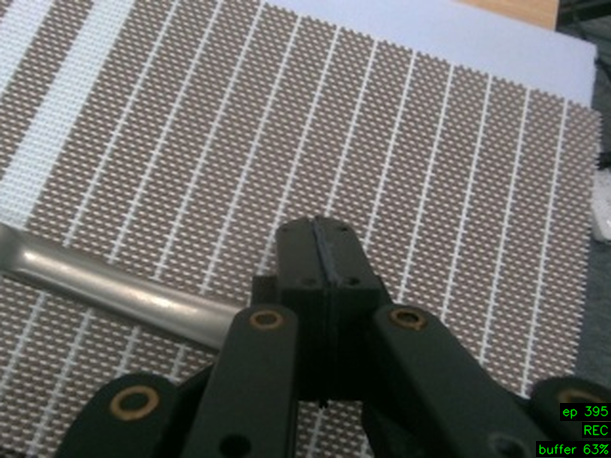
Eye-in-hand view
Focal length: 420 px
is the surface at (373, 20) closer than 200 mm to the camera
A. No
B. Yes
B.

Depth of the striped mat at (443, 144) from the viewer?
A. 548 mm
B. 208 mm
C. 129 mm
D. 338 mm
C.

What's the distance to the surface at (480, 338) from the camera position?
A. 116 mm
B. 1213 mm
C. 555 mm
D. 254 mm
A.

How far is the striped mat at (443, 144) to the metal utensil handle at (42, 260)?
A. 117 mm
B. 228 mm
A.

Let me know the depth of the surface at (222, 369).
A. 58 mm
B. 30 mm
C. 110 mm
A.

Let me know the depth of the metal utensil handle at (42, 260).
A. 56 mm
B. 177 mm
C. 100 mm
C.

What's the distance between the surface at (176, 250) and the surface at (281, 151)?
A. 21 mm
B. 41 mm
B.

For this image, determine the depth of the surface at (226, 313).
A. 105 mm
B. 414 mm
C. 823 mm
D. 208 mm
A.

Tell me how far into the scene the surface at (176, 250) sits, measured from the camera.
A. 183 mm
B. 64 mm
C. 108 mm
C.

